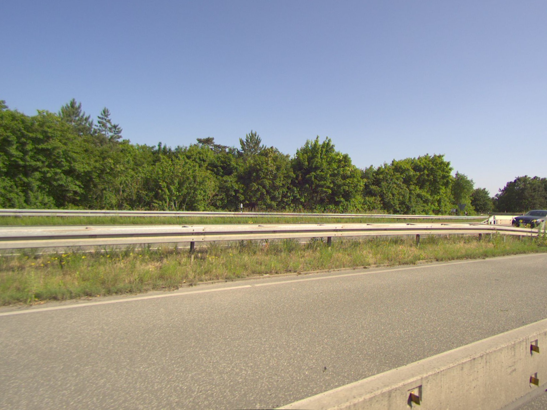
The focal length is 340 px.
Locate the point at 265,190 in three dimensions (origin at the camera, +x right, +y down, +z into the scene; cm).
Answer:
(-80, -137, 3213)

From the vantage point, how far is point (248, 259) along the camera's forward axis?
7.33 metres

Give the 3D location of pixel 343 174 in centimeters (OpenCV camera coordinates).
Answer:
(743, -314, 3560)

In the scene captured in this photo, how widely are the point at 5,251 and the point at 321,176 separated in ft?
96.4

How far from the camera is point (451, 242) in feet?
37.2

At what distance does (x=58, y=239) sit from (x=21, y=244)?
146cm

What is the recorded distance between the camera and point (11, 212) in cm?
1704

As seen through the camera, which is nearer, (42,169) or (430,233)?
(430,233)

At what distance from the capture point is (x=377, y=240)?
11033 mm

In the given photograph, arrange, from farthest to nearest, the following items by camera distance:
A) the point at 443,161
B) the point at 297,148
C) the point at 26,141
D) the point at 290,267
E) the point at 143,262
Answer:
the point at 443,161 > the point at 297,148 > the point at 26,141 > the point at 290,267 > the point at 143,262

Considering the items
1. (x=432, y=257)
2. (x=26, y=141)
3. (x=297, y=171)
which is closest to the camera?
(x=432, y=257)

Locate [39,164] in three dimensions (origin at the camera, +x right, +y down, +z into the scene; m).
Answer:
(-16.79, -2.80, 24.26)

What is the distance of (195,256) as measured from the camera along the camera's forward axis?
280 inches

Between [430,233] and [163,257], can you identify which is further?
[430,233]

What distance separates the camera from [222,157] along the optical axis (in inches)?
1942

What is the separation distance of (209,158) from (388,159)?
1064 inches

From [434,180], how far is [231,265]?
156 feet

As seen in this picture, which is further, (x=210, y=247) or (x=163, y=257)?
(x=210, y=247)

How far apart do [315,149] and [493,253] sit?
24.0 m

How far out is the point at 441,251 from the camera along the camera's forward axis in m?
10.1

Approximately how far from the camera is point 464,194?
201 ft

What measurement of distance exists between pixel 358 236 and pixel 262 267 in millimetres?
3990

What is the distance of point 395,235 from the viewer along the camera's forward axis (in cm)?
1142
